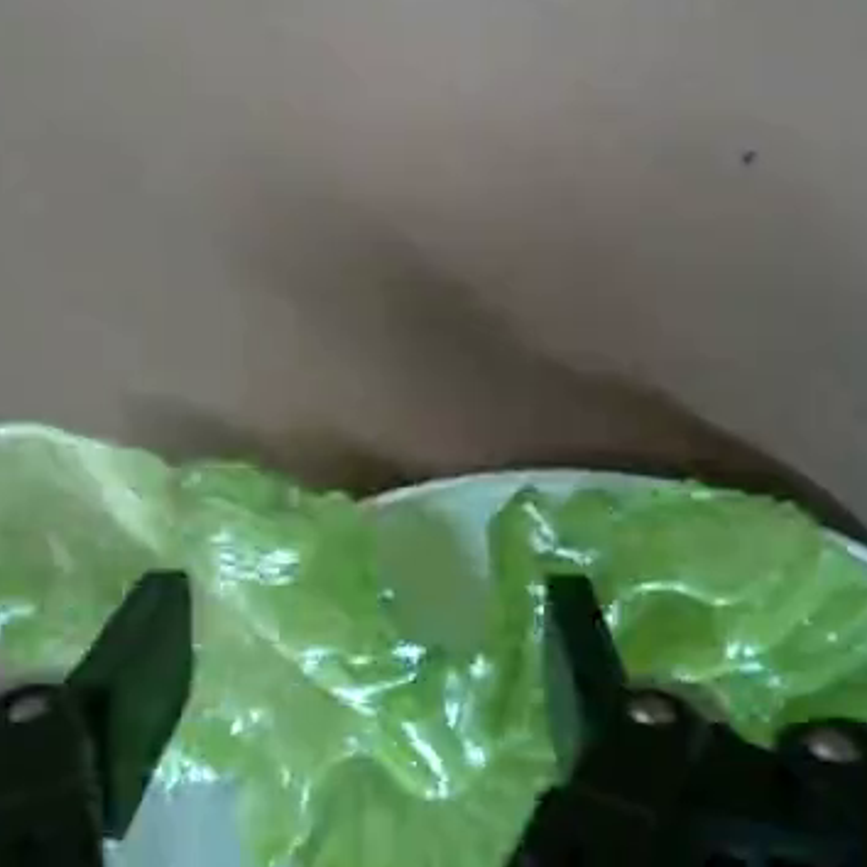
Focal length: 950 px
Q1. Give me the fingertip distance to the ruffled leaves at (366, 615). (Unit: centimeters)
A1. 0.6 cm

